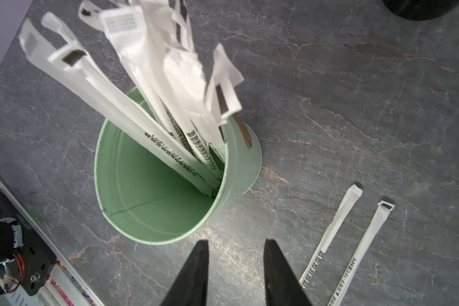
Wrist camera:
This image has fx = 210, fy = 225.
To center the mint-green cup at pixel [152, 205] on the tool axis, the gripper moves 75mm to the left and 50mm down.
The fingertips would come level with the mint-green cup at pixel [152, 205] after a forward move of 80mm.
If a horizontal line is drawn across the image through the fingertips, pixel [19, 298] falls below it.
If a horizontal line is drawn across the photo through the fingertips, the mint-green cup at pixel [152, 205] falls above it.
